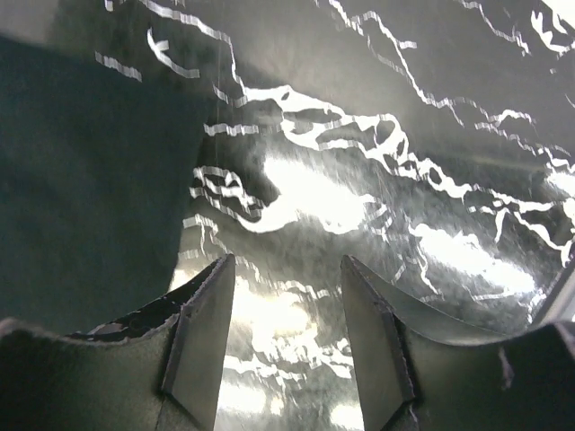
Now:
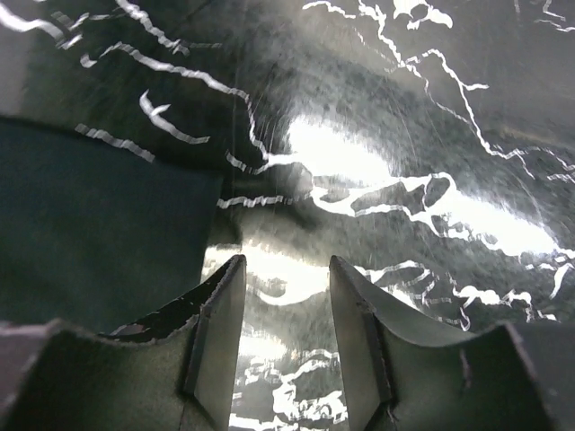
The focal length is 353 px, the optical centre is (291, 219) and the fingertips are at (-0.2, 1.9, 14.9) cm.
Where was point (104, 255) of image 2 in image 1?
[107, 168]
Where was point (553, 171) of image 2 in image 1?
[479, 120]
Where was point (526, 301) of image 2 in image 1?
[475, 244]
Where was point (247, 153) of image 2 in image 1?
[230, 88]
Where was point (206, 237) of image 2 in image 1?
[194, 159]
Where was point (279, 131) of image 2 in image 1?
[256, 72]
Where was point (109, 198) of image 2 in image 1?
[115, 118]
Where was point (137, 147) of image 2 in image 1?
[141, 75]
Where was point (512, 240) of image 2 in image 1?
[454, 182]
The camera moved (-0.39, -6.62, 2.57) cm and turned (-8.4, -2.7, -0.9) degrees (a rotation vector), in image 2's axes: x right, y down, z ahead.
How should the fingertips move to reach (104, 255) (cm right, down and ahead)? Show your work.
Same point in image 1: (107, 168)
Lens distortion: small
With the camera's turn undone = (107, 168) rotated by (8.4, 2.7, 0.9) degrees = (123, 113)
Shift in y = 113 − 255 = -142 px
Pixels from centre = 113 − 219 = -106 px
Depth = (focal length × move down − pixels from centre × move ahead) / shift = (353 × (-6.62) − (-106) × 2.57) / (-142) = (-2336.86 − (-272.42)) / (-142) = -2064.44 / (-142) = 14.5 cm
Right of the camera = (x − centre x) × depth / focal length = (104 − 291) × 14.5 / 353 = -7.7 cm
Down from the camera = (y − centre y) × depth / focal length = (255 − 219) × 14.5 / 353 = 1.5 cm
From the fingertips = (right, down, depth) − fingertips = (-7.7, 1.5, 14.5) − (-0.2, 1.9, 14.9) = (-7.5, -0.4, -0.4) cm
Between the fingers? no
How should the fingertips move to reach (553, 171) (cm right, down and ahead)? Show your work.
Same point in image 1: (479, 120)
Lens distortion: small
With the camera's turn undone = (479, 120) rotated by (8.4, 2.7, 0.9) degrees = (514, 61)
Shift in y = 61 − 171 = -110 px
Pixels from centre = 61 − 219 = -158 px
Depth = (focal length × move down − pixels from centre × move ahead) / shift = (353 × (-6.62) − (-158) × 2.57) / (-110) = (-2336.86 − (-406.06)) / (-110) = -1930.8 / (-110) = 17.6 cm
Right of the camera ≈ 13.3 cm
Down from the camera ≈ -2.4 cm
From the fingertips = (right, down, depth) − fingertips = (13.3, -2.4, 17.6) − (-0.2, 1.9, 14.9) = (13.5, -4.3, 2.7) cm
Between the fingers? no
